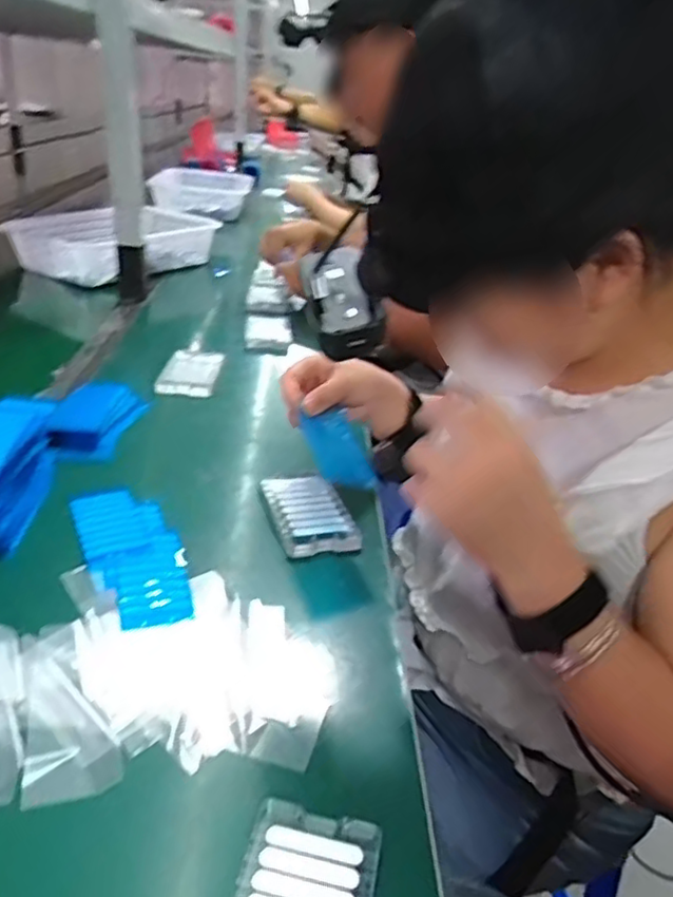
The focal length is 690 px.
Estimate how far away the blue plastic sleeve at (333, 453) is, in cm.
63.0
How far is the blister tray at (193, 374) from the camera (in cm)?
89.5
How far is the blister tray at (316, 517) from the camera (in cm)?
64.4
